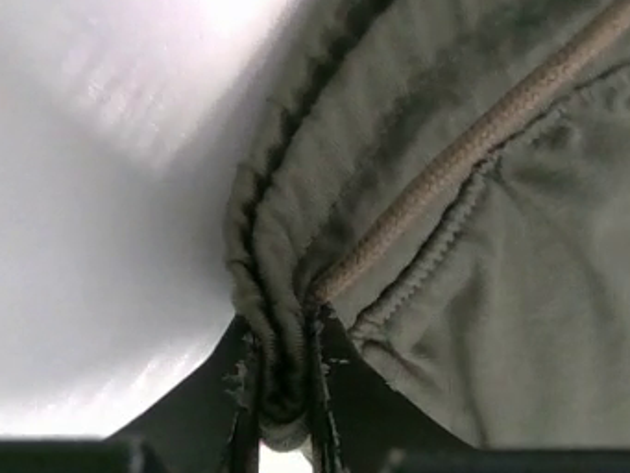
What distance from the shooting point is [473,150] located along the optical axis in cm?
15.8

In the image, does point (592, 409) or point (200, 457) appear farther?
point (592, 409)

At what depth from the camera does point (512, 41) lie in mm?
158

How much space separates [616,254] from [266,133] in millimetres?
121

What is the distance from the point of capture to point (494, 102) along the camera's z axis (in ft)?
0.523

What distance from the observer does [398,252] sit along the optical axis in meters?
0.162

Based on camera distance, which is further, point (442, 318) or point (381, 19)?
point (442, 318)

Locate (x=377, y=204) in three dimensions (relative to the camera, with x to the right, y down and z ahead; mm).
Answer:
(13, -7, 154)

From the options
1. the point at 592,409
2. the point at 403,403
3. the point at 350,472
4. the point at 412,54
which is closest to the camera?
the point at 350,472

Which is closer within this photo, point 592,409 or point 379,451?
point 379,451

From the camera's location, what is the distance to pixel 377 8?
143mm

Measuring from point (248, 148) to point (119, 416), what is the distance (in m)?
0.060

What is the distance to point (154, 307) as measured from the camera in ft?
0.454

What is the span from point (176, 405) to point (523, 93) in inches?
4.23

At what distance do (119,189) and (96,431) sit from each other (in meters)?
0.051

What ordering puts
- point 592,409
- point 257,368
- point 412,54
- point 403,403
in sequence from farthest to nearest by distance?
point 592,409, point 412,54, point 257,368, point 403,403

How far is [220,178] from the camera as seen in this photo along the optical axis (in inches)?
5.37

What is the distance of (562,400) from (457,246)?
8.1cm

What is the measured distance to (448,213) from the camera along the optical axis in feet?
0.545

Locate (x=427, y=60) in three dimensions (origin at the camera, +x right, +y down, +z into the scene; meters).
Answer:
(0.023, -0.037, 0.152)

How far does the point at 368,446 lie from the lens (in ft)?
0.256

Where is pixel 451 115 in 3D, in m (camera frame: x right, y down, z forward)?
(0.029, -0.026, 0.156)

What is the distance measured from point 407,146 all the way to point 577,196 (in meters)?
0.060
